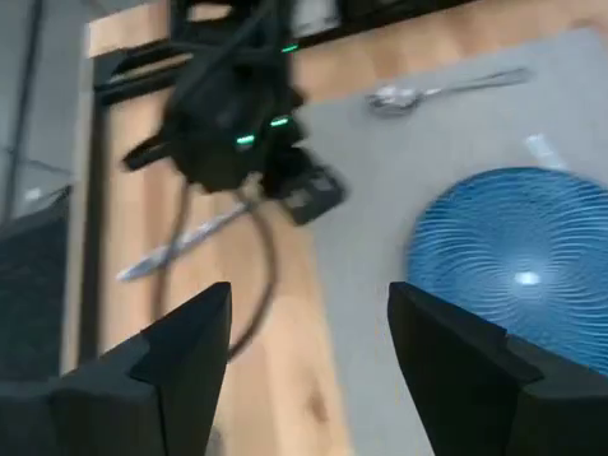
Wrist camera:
Figure out whether the silver utensil at pixel column 393, row 101 lies left or right of the hand. Tell me briefly. Answer: The silver utensil at pixel column 393, row 101? right.
In the approach direction, what's the distance between the fingertips and the silver utensil at pixel column 393, row 101 in cm? Round it. Tell me briefly. Answer: Roughly 41 cm ahead of the tips.
